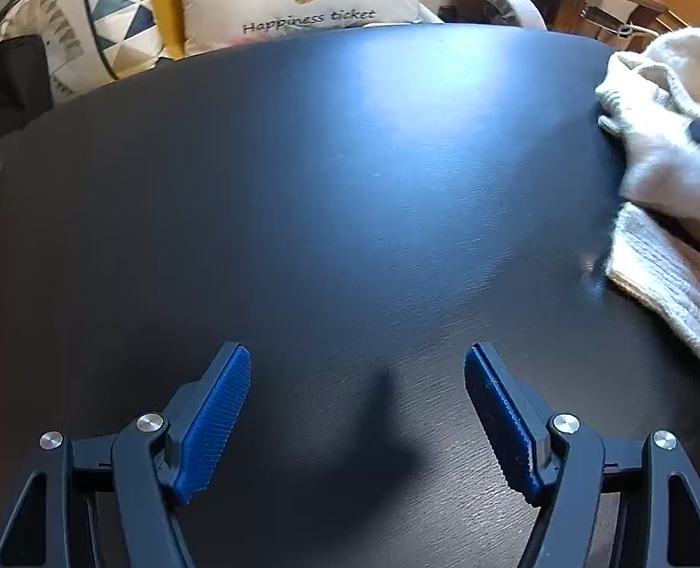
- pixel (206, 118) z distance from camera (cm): 27
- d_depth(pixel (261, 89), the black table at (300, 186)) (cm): 5
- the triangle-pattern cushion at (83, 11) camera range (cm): 42
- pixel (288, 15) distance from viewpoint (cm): 57
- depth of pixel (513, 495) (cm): 15
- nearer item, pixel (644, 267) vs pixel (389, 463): pixel (389, 463)
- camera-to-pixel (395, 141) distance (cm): 25
